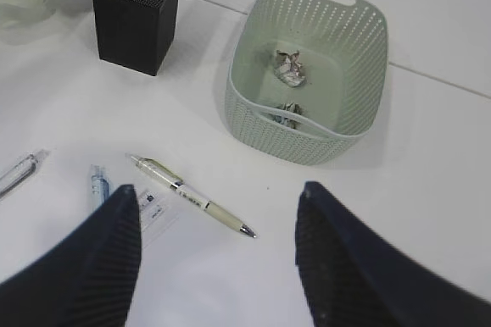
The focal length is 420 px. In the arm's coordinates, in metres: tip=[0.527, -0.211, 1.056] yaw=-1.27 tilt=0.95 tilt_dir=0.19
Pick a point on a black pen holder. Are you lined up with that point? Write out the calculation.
Black pen holder: pixel (136, 4)
Going straight down, the gripper lands at: (166, 295)
Error right in the image: about -0.045 m
Error up in the image: about 0.257 m
Image right, in the arm's axes = (cos(yaw), sin(yaw)) = (cos(-1.27), sin(-1.27)) = (0.296, -0.955)
Image up, in the arm's axes = (-sin(yaw), cos(yaw)) = (0.955, 0.296)
Move = error right * image right + error up * image up = -0.045 * (0.296, -0.955) + 0.257 * (0.955, 0.296) = (0.232, 0.119) m
Goal = tip + move = (0.527, -0.211) + (0.232, 0.119) = (0.759, -0.092) m
Length of the move = sqrt(0.232^2 + 0.119^2) = 0.261 m
Lined up (within 0.02 m)? 0.261 >= 0.02, so no
